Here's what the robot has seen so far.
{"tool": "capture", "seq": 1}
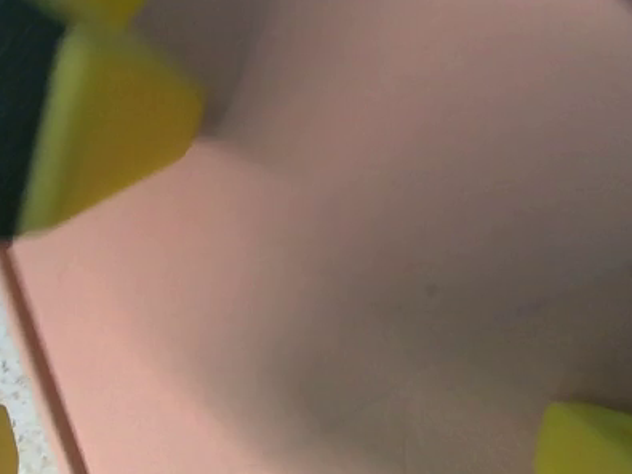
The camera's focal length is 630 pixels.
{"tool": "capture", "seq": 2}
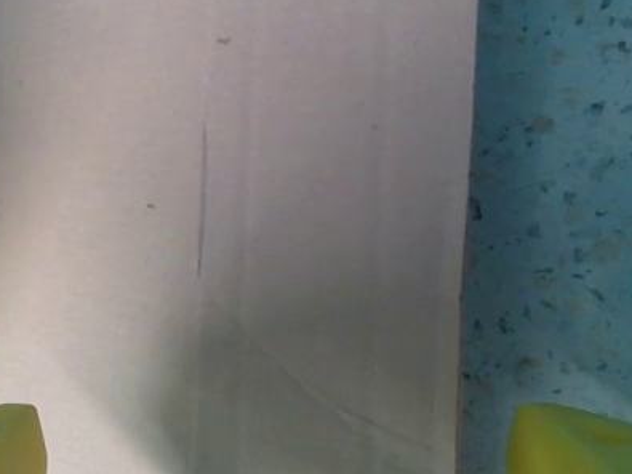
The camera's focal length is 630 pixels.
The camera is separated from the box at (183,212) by 10.1 cm.
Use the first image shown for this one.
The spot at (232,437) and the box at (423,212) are 5.9 cm apart.
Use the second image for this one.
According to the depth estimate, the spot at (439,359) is 8.5 cm from the camera.
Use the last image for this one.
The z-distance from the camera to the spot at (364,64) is 8.6 cm.
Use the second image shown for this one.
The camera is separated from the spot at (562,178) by 11.5 cm.
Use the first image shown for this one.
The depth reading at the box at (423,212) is 10.8 cm.
